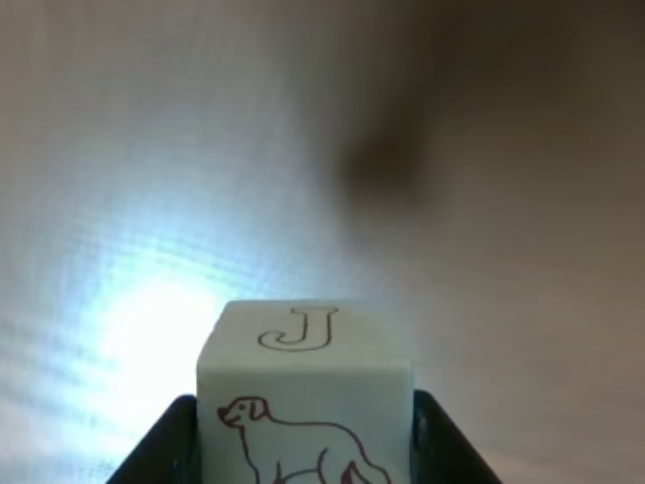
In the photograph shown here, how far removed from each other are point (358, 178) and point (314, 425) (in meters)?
0.085

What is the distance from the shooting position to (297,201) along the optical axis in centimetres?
15.9

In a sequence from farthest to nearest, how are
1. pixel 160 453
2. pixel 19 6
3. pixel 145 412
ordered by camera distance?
pixel 145 412
pixel 19 6
pixel 160 453

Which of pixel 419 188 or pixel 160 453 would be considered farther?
pixel 419 188

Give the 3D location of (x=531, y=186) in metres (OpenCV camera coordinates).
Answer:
(0.053, -0.014, 0.156)

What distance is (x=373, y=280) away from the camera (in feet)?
0.535

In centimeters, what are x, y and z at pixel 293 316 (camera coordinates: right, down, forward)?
(-0.5, 1.3, 10.3)

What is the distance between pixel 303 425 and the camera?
83 millimetres

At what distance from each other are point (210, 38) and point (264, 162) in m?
0.034

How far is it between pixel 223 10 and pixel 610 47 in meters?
0.095

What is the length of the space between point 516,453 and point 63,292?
0.136 metres

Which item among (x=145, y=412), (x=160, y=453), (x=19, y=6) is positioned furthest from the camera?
(x=145, y=412)

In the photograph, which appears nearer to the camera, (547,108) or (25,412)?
(547,108)

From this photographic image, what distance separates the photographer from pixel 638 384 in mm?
168

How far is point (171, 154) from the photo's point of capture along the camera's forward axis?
15.7 cm

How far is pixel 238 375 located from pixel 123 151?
3.74 inches

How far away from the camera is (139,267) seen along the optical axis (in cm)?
16.4

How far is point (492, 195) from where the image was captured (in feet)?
0.514

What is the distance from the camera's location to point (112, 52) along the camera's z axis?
0.151 m

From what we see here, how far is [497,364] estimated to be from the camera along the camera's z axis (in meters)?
0.168

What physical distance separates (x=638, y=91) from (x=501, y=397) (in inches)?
3.43

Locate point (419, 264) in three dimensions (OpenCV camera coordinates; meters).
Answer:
(0.026, 0.006, 0.162)

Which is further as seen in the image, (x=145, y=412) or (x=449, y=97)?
(x=145, y=412)
